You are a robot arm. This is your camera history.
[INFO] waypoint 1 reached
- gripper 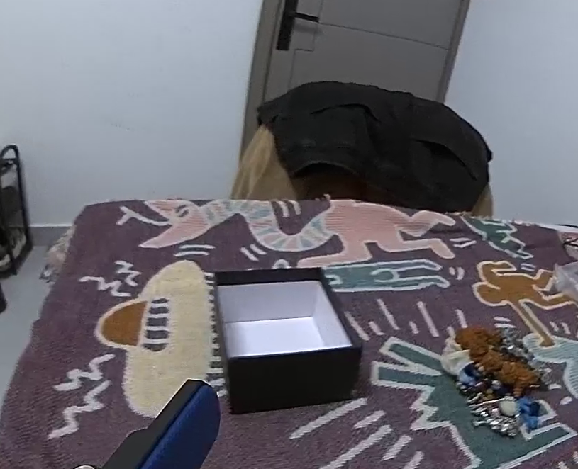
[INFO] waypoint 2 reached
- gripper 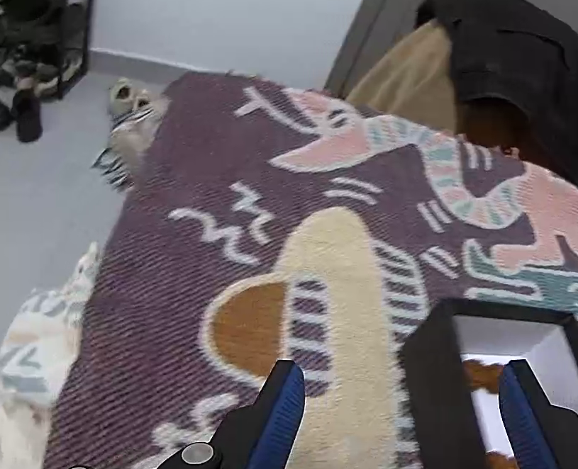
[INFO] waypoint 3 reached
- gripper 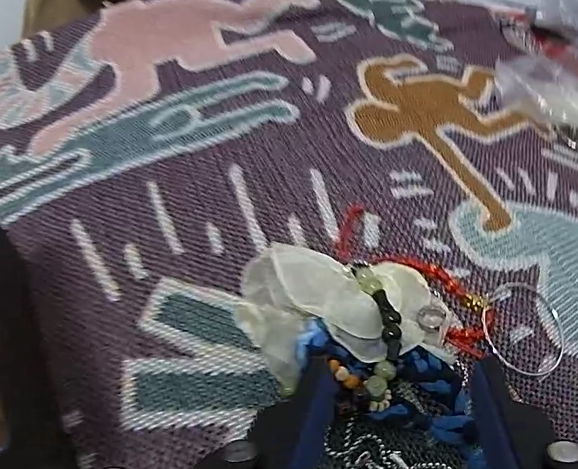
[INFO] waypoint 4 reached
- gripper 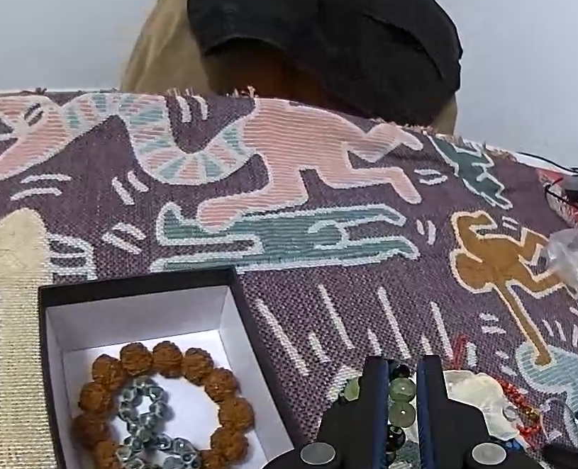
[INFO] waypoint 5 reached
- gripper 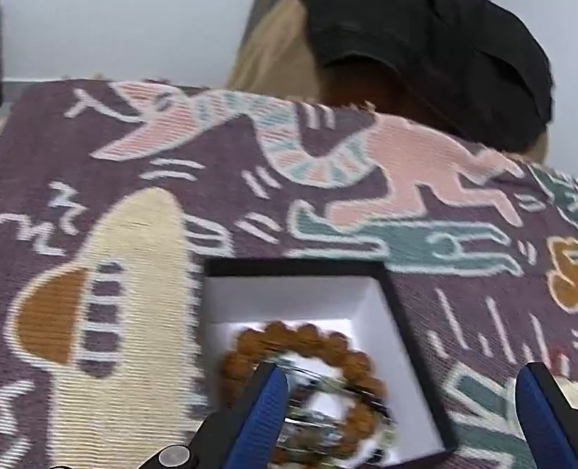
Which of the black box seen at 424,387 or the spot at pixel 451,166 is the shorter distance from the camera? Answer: the black box seen at 424,387
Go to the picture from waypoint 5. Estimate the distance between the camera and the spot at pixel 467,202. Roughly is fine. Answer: about 43 cm
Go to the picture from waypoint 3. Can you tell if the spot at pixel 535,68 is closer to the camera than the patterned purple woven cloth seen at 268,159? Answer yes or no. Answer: no
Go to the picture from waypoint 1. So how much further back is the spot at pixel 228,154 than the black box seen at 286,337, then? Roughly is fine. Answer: about 146 cm
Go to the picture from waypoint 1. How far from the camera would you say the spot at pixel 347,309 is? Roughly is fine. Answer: about 46 cm
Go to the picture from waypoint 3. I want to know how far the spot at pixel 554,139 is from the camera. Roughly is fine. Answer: about 30 cm
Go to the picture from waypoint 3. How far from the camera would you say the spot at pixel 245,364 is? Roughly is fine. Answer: about 18 cm
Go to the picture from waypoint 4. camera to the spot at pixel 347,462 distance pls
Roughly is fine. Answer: about 8 cm
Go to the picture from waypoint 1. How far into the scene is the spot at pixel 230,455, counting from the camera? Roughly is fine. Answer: about 29 cm
